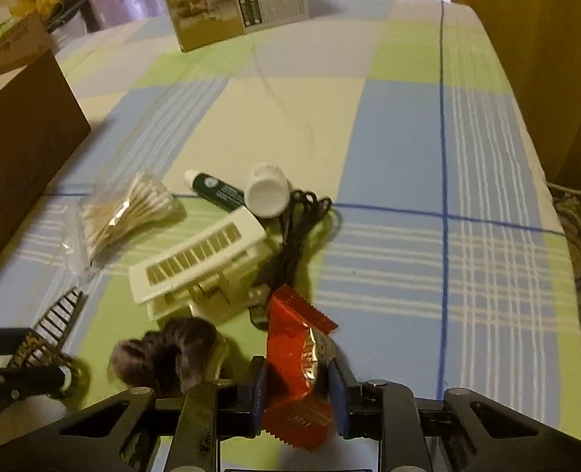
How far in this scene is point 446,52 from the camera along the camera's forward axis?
1.234 feet

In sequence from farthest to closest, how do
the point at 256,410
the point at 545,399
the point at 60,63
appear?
the point at 60,63
the point at 545,399
the point at 256,410

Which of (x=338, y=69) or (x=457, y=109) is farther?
(x=338, y=69)

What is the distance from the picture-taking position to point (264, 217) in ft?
0.770

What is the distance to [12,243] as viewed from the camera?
29.3cm

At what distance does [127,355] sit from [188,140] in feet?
0.712

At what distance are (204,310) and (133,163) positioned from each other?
0.185 meters

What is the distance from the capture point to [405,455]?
0.059 meters

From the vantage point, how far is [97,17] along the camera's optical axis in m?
1.338

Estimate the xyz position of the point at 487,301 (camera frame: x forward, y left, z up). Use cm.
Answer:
(19.8, -11.5, -3.6)

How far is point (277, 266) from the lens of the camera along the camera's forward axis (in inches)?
8.34

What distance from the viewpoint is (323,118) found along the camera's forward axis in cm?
31.8

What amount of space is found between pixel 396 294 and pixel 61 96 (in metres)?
0.366

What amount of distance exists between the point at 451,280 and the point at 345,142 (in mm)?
141

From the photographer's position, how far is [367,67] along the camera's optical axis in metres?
0.364

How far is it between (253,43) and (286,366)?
0.430 metres

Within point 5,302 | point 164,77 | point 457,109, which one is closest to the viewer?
point 5,302

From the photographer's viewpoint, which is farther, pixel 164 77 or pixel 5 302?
pixel 164 77

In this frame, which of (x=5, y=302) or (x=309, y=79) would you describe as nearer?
(x=5, y=302)

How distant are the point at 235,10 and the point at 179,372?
447 mm

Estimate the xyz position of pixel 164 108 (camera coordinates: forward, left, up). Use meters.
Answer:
(0.374, 0.133, 0.139)

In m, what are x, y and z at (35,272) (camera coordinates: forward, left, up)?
(0.265, 0.213, -0.025)

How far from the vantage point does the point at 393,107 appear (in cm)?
31.7
